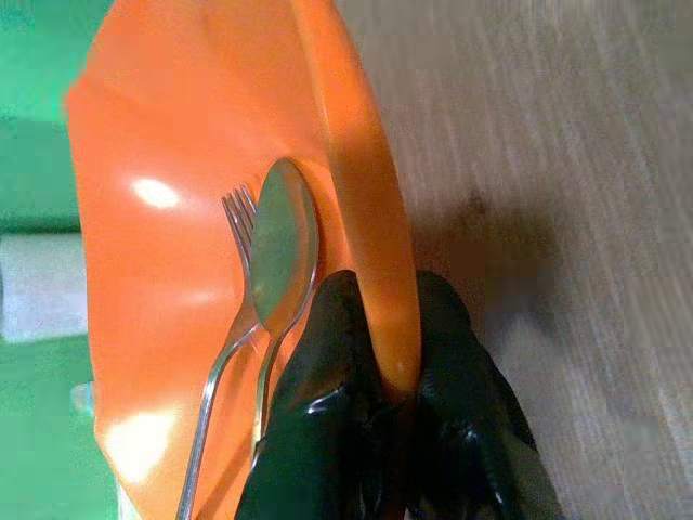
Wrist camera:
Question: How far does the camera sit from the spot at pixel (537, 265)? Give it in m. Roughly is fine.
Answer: 0.12 m

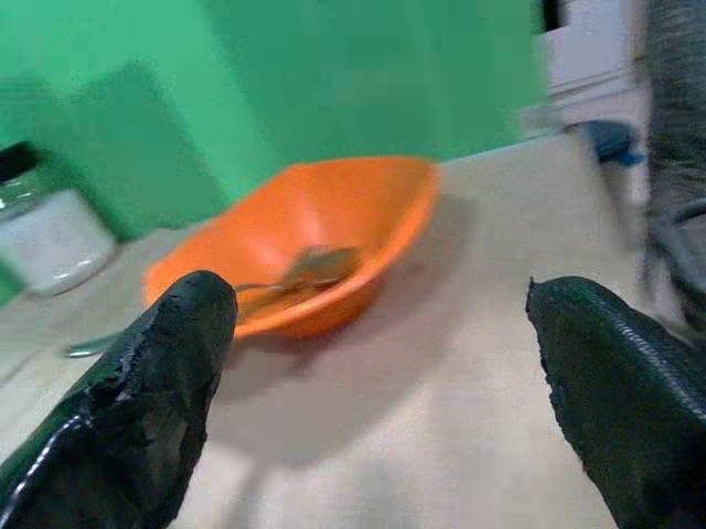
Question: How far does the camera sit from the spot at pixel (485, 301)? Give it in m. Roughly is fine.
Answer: 0.25 m

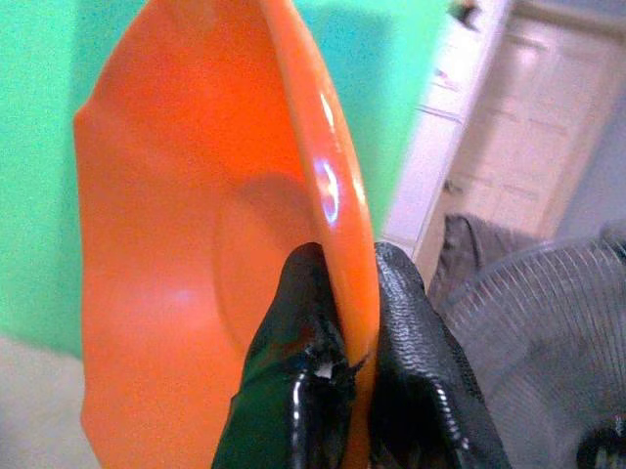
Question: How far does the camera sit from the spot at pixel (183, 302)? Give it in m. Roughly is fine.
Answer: 0.19 m

